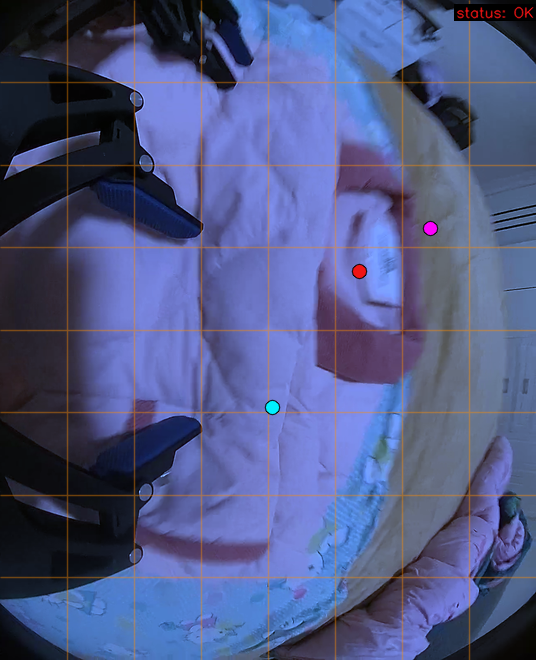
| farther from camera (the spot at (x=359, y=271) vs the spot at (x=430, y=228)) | spot at (x=430, y=228) |
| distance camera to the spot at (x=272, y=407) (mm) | 109 |
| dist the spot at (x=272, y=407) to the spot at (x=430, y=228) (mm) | 414 |
